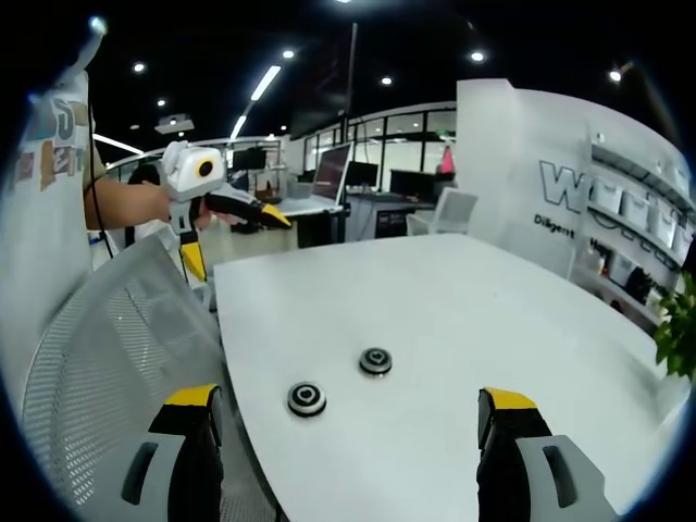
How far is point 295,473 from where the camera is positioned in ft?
0.50

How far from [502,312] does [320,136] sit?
183.75 inches

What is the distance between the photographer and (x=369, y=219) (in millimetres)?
2085

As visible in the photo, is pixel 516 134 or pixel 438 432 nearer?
pixel 438 432

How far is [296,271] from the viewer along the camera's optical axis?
54.8 cm

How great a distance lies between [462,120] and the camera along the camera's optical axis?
191.4 centimetres

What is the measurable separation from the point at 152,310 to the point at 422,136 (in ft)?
12.03

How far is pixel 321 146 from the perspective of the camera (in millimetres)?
4064

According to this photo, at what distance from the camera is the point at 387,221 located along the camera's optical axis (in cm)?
211.7

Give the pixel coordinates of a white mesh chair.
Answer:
(98, 360)

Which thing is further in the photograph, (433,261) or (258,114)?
(258,114)

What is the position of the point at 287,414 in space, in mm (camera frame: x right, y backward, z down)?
(-68, -214, 149)

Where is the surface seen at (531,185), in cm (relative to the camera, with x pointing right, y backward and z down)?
(183.4, -166.5, -94.3)

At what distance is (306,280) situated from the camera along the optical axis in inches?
20.10

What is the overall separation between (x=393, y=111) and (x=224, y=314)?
3743 millimetres

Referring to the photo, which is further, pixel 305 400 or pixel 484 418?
pixel 305 400

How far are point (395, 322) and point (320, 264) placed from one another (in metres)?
0.28

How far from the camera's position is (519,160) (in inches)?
64.44
